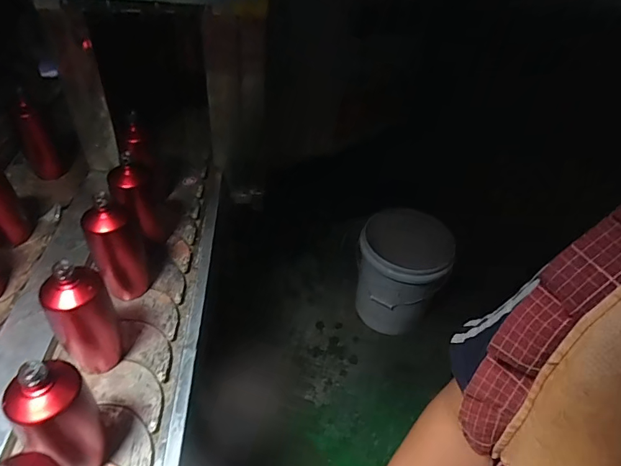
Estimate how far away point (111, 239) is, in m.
0.72
